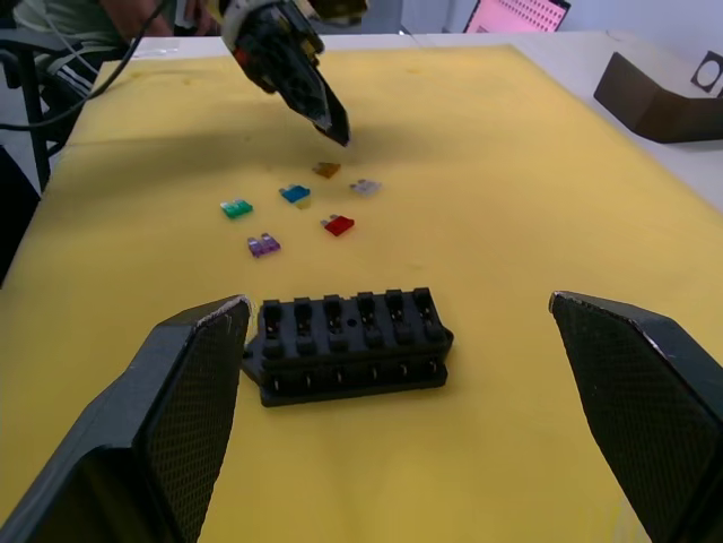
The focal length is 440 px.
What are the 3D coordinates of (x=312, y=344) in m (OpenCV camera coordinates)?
(-0.023, 0.036, 0.212)

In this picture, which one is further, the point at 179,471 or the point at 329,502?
the point at 329,502

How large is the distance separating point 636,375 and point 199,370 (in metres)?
0.07

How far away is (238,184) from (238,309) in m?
0.27

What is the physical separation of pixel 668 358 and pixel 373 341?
0.516 feet

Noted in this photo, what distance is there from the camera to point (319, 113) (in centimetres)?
35.0

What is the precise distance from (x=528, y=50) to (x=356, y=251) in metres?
0.54

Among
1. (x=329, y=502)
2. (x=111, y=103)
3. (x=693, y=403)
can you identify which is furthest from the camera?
(x=111, y=103)

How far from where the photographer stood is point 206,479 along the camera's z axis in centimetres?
7.5

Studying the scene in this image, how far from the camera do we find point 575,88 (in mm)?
567

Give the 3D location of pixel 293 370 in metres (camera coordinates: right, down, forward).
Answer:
(-0.033, 0.049, 0.216)

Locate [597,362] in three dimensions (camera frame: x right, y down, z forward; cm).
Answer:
(4.6, 1.8, 8.6)

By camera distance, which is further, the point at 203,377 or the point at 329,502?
the point at 329,502

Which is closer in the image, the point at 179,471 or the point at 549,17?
the point at 179,471

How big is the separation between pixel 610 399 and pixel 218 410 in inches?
2.85

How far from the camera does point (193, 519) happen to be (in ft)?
0.23

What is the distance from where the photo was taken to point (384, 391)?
0.23 meters

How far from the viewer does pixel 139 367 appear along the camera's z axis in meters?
0.07

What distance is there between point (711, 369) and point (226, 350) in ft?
0.27

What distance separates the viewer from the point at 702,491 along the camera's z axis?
60 mm

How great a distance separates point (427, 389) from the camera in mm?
235

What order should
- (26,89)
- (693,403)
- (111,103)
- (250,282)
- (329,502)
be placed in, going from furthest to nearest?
(26,89), (111,103), (250,282), (329,502), (693,403)

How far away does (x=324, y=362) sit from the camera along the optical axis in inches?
8.52
